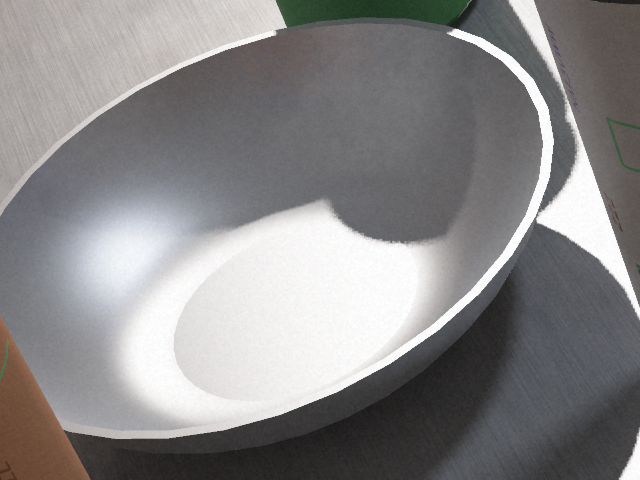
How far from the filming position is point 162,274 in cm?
78.7

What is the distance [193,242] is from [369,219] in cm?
5.8

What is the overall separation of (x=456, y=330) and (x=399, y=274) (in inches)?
3.05

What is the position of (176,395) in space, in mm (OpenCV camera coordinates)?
(-42, 46, 743)

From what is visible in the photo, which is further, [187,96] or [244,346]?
[187,96]

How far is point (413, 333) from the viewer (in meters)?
0.729

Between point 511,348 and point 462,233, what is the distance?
49 millimetres

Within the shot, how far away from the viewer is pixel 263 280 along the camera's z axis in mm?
772

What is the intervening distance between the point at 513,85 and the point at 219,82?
10.9 cm

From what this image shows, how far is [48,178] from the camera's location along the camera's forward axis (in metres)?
0.789

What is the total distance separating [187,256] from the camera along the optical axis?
2.597 feet

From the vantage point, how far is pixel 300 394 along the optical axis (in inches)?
28.57

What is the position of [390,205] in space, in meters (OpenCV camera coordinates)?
(0.022, -0.011, 0.778)

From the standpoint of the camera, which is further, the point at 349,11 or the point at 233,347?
the point at 349,11

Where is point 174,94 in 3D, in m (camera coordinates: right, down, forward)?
(-0.046, -0.046, 0.805)

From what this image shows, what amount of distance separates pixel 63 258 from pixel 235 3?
163 millimetres

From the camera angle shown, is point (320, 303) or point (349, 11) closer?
point (320, 303)

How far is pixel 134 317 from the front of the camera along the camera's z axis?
775mm

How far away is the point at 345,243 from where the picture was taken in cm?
77.2

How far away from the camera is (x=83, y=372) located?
75.0cm

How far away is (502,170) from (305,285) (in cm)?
7.0
